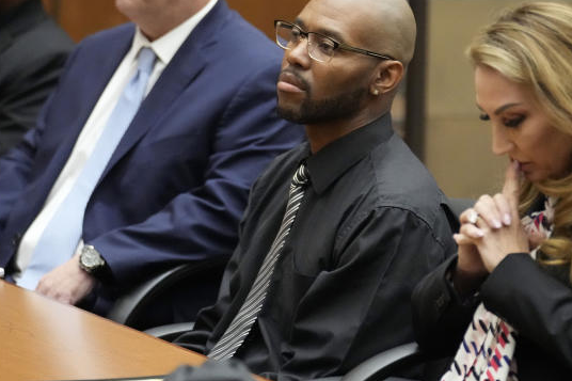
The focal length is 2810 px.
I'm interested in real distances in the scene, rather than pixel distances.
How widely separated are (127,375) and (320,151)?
122 centimetres

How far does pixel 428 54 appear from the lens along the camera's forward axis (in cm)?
784

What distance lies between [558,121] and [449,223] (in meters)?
0.73

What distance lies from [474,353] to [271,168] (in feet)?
4.08

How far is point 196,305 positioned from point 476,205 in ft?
6.18

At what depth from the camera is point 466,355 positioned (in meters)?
4.91

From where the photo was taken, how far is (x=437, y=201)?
210 inches

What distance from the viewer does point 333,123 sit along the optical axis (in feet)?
18.4

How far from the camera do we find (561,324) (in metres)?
4.48

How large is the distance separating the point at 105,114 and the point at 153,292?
1.05 metres

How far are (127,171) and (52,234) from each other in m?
0.30

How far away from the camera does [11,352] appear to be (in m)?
4.73

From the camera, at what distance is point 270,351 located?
5.37m

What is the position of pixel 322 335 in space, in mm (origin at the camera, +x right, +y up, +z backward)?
(67, -263, -5100)

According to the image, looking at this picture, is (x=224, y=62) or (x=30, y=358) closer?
(x=30, y=358)

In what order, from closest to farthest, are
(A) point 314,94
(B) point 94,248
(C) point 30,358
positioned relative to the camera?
(C) point 30,358, (A) point 314,94, (B) point 94,248

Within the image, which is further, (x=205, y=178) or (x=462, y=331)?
(x=205, y=178)

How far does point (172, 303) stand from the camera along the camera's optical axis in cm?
660

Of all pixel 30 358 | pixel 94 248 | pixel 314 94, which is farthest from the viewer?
pixel 94 248

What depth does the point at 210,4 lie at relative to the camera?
7.36 m

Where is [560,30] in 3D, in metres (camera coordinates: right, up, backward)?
(0.47, 0.27, -4.82)

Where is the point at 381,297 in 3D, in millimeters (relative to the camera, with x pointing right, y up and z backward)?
(175, -195, -5156)

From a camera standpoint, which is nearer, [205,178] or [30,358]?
[30,358]
